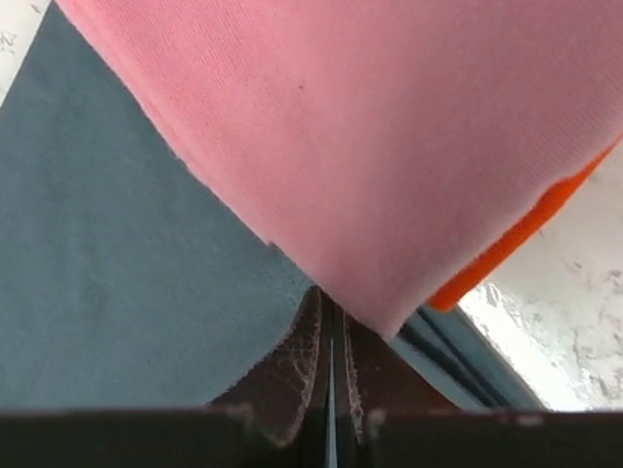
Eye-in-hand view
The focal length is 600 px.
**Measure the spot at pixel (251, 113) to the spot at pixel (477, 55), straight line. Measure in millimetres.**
39 millimetres

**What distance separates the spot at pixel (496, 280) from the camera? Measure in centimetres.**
15.7 centimetres

